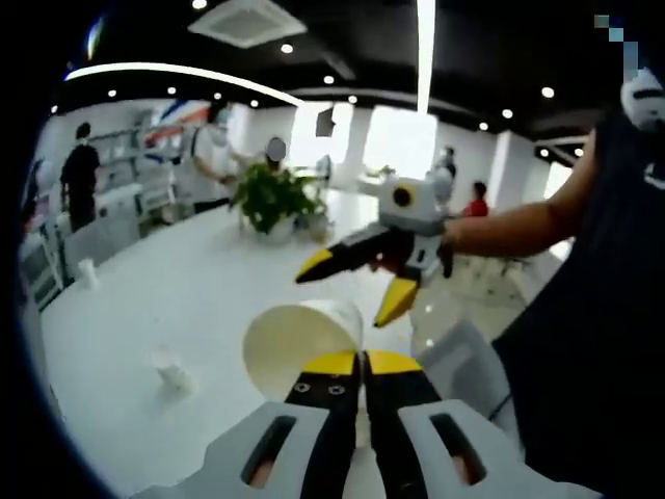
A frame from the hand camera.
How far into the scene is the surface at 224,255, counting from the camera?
About 0.70 meters
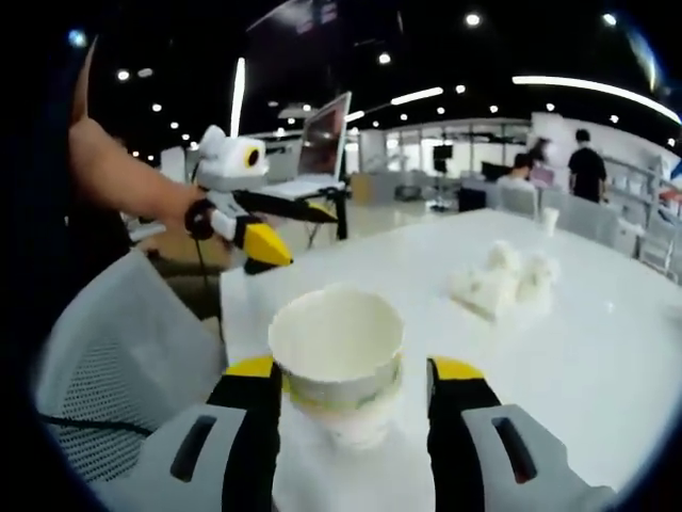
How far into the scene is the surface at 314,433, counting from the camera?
About 0.15 meters
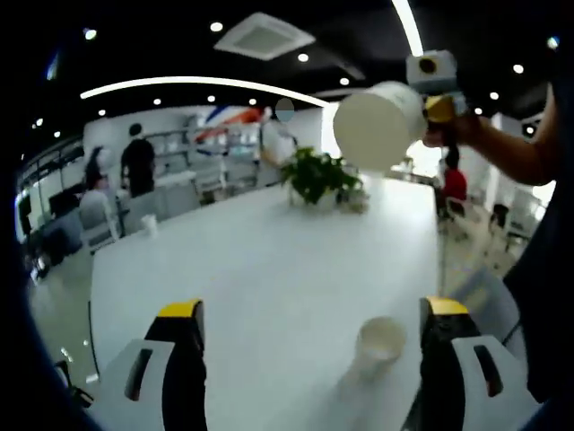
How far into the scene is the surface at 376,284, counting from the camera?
About 0.45 meters
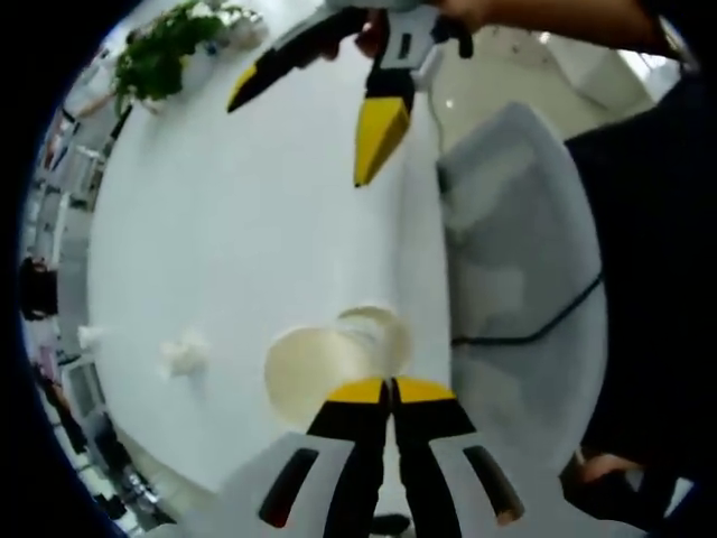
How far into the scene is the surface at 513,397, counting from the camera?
About 0.23 meters
